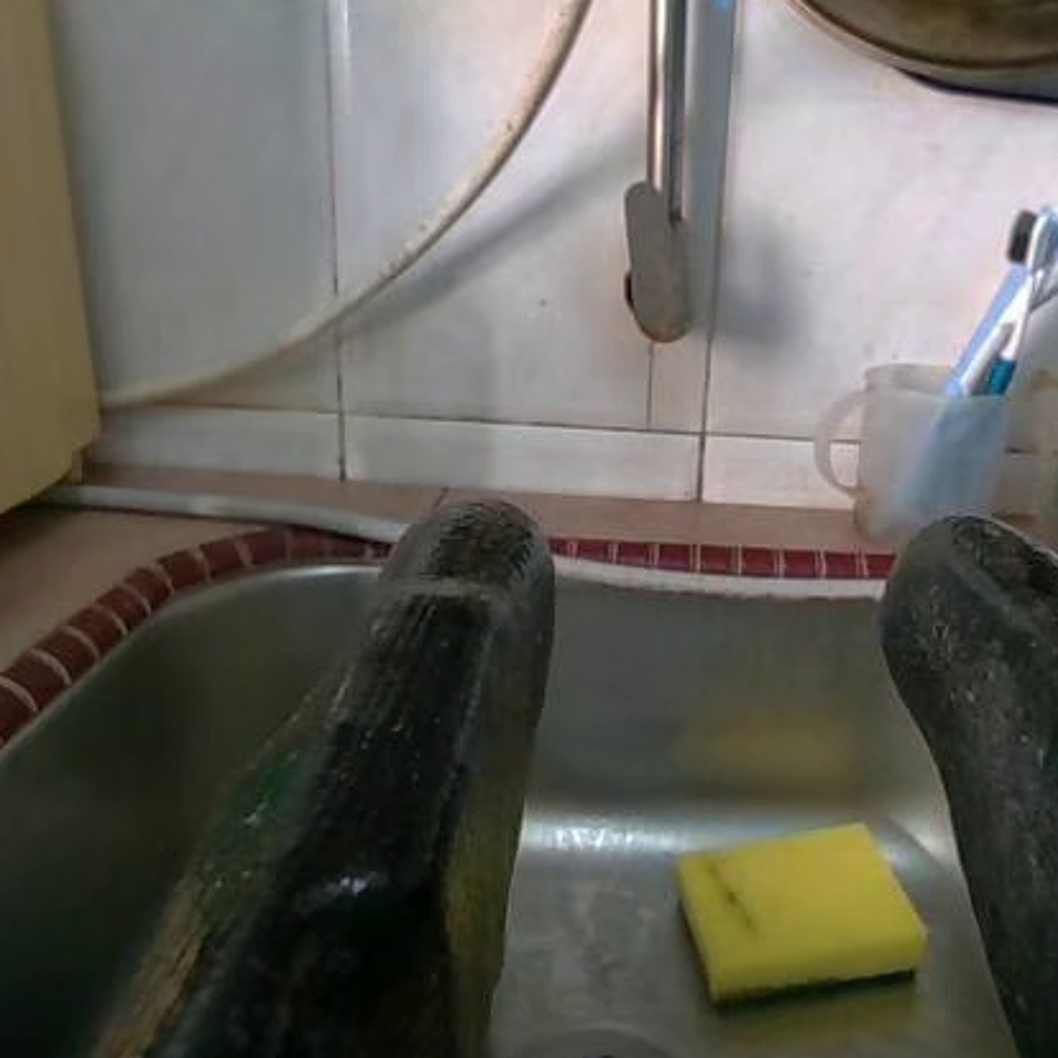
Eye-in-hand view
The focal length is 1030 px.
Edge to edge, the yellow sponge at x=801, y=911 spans 6.8 centimetres.
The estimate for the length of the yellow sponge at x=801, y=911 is 9.7 centimetres.
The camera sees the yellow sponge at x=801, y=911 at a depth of 44.3 centimetres.
